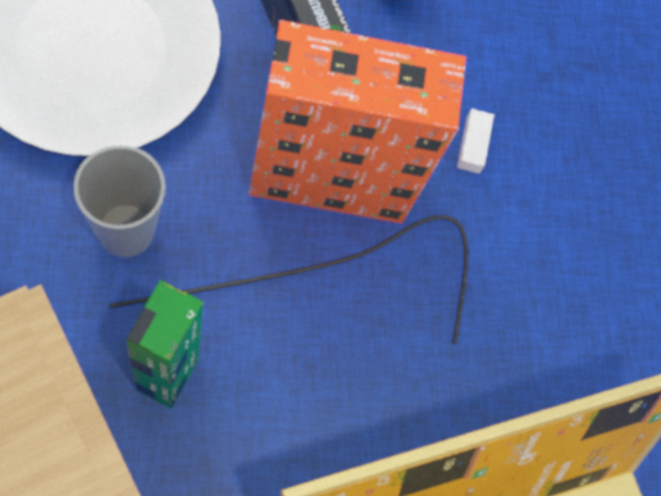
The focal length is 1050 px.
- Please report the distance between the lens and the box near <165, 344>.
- 72 cm
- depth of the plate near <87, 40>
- 100 cm
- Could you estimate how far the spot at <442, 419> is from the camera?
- 93 cm
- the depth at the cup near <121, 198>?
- 94 cm
